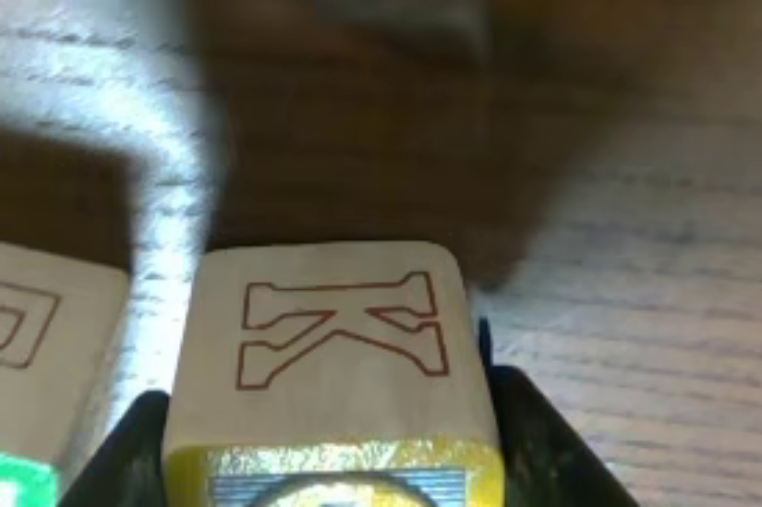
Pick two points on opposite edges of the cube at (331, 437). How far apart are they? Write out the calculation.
Real size ≈ 2.9 cm
Endpoints: (164, 437), (497, 437)
Apparent size = 497 - 164 = 333 px
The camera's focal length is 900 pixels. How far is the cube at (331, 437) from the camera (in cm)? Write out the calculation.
Depth = focal length × real size / apparent size = 900 × 2.9 / 333 = 7.8 cm
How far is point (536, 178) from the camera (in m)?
0.099
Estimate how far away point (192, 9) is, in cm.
9.2
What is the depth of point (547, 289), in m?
0.105
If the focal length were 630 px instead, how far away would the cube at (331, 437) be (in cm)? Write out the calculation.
Depth = focal length × real size / apparent size = 630 × 2.9 / 333 = 5.5 cm
